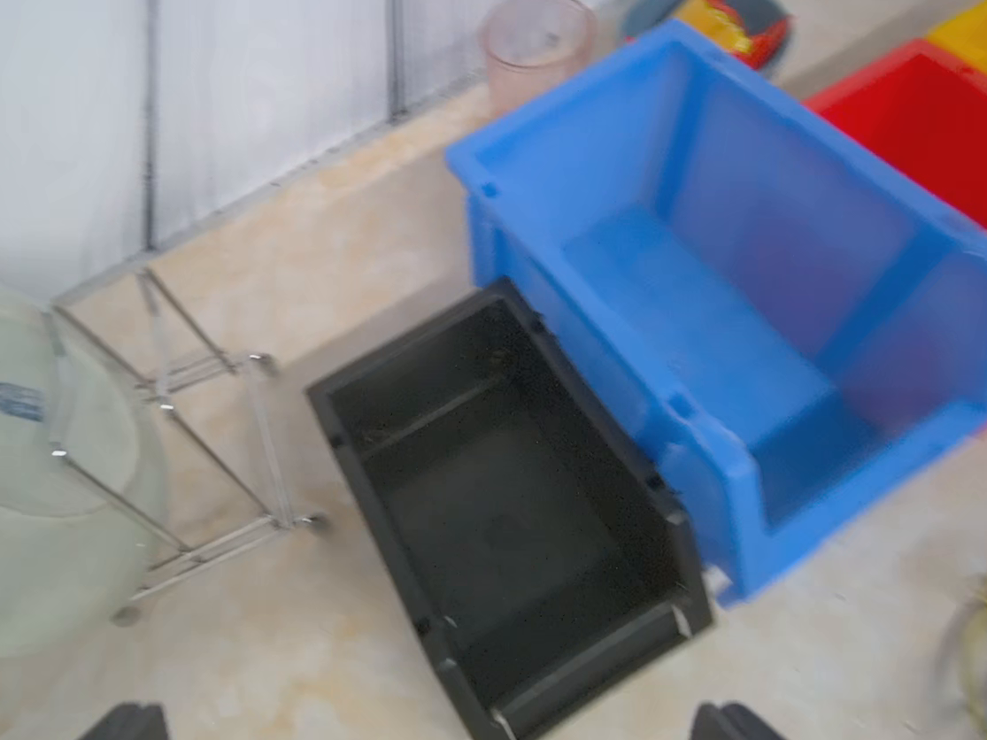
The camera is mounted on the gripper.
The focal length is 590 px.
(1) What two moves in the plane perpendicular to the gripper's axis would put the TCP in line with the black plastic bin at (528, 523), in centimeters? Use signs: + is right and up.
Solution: (+6.3, -11.8)
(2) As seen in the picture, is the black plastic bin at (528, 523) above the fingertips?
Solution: yes
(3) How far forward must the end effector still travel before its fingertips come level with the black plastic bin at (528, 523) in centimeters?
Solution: 19.0
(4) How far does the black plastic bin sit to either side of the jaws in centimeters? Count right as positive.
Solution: +6.3
